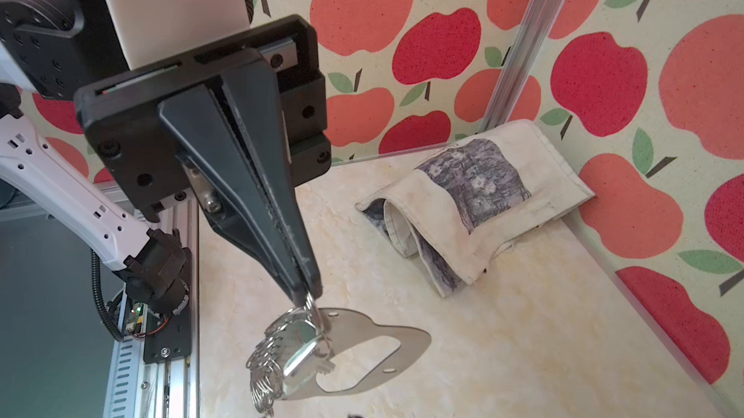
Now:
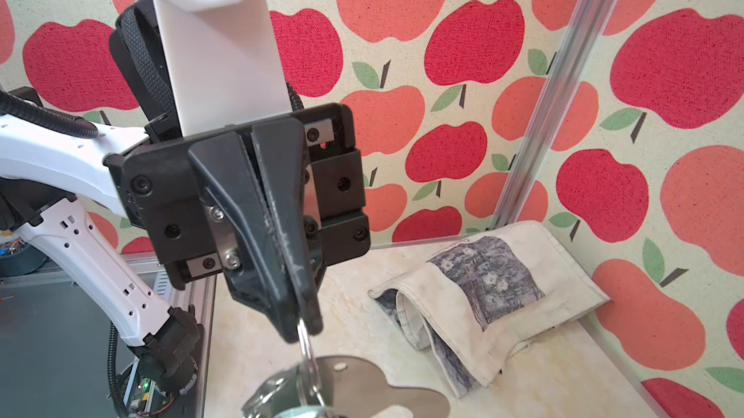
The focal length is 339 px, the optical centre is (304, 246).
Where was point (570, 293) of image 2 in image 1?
[556, 191]
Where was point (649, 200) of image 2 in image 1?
[647, 87]
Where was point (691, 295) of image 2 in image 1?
[675, 183]
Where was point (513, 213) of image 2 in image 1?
[504, 113]
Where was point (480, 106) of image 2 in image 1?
out of view
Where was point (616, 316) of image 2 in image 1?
[599, 211]
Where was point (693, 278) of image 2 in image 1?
[680, 165]
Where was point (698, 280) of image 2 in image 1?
[685, 167]
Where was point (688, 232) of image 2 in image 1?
[682, 118]
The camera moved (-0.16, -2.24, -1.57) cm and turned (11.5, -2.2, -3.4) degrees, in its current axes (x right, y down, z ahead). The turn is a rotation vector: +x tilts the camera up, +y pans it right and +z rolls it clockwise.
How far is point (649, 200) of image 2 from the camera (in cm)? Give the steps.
Match in image 1: (647, 87)
Lens distortion: small, but non-square pixels can throw off triangulation
Depth by eye ≈ 54.0 cm
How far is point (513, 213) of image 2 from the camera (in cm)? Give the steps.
Match in image 1: (504, 113)
Lens distortion: small, but non-square pixels can throw off triangulation
Depth by eye ≈ 83.4 cm
